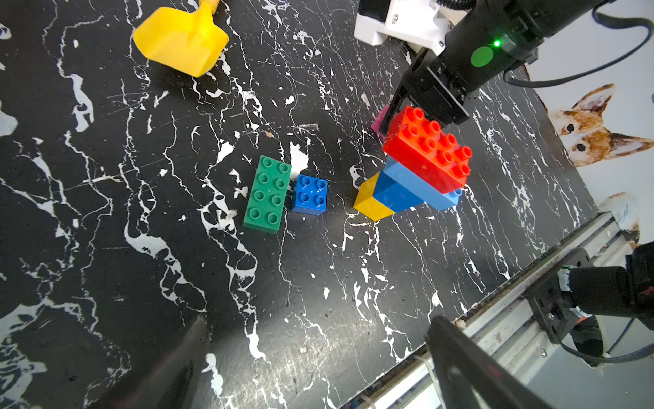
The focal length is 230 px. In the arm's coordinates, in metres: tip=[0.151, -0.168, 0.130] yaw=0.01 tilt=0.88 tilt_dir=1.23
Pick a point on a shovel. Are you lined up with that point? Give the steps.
Shovel: at (178, 39)
Spot straight below the gripper: (266, 307)
Error right in the picture ~ -0.109 m
Error up in the picture ~ 0.237 m
Picture right, in the arm's axes = (cos(yaw), sin(yaw)) = (cos(0.01), sin(0.01)) = (1.000, 0.010)
Picture up, in the arm's axes = (-sin(yaw), cos(yaw)) = (-0.010, 1.000)
Move = error right * picture right + error up * picture up = -0.109 * (1.000, 0.010) + 0.237 * (-0.010, 1.000) = (-0.111, 0.236) m
New position = tip + move = (0.151, -0.168) + (-0.111, 0.236) = (0.040, 0.068) m
Distance to move = sqrt((-0.111)**2 + 0.236**2) = 0.261 m
Lined up (within 0.02 m)? 0.261 >= 0.02, so no
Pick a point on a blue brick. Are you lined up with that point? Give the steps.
Blue brick: at (310, 188)
Spot straight below the gripper: (266, 307)
Error right in the picture ~ 0.031 m
Error up in the picture ~ 0.103 m
Picture right, in the arm's axes = (cos(yaw), sin(yaw)) = (cos(0.01), sin(0.01)) = (1.000, 0.010)
Picture up, in the arm's axes = (-sin(yaw), cos(yaw)) = (-0.010, 1.000)
Move = error right * picture right + error up * picture up = 0.031 * (1.000, 0.010) + 0.103 * (-0.010, 1.000) = (0.030, 0.103) m
New position = tip + move = (0.151, -0.168) + (0.030, 0.103) = (0.181, -0.065) m
Distance to move = sqrt(0.030**2 + 0.103**2) = 0.107 m
Lined up (within 0.02 m)? 0.107 >= 0.02, so no
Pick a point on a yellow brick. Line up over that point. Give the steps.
Yellow brick: at (366, 203)
Spot straight below the gripper: (266, 307)
Error right in the picture ~ 0.094 m
Error up in the picture ~ 0.094 m
Picture right, in the arm's axes = (cos(yaw), sin(yaw)) = (cos(0.01), sin(0.01)) = (1.000, 0.010)
Picture up, in the arm's axes = (-sin(yaw), cos(yaw)) = (-0.010, 1.000)
Move = error right * picture right + error up * picture up = 0.094 * (1.000, 0.010) + 0.094 * (-0.010, 1.000) = (0.093, 0.095) m
New position = tip + move = (0.151, -0.168) + (0.093, 0.095) = (0.244, -0.073) m
Distance to move = sqrt(0.093**2 + 0.095**2) = 0.133 m
Lined up before moving (within 0.02 m)? 0.133 >= 0.02, so no
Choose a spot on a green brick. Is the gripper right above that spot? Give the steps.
Green brick: at (266, 200)
Spot straight below the gripper: (266, 307)
Error right in the picture ~ -0.010 m
Error up in the picture ~ 0.085 m
Picture right, in the arm's axes = (cos(yaw), sin(yaw)) = (cos(0.01), sin(0.01)) = (1.000, 0.010)
Picture up, in the arm's axes = (-sin(yaw), cos(yaw)) = (-0.010, 1.000)
Move = error right * picture right + error up * picture up = -0.010 * (1.000, 0.010) + 0.085 * (-0.010, 1.000) = (-0.011, 0.085) m
New position = tip + move = (0.151, -0.168) + (-0.011, 0.085) = (0.140, -0.083) m
Distance to move = sqrt((-0.011)**2 + 0.085**2) = 0.086 m
Lined up (within 0.02 m)? 0.086 >= 0.02, so no
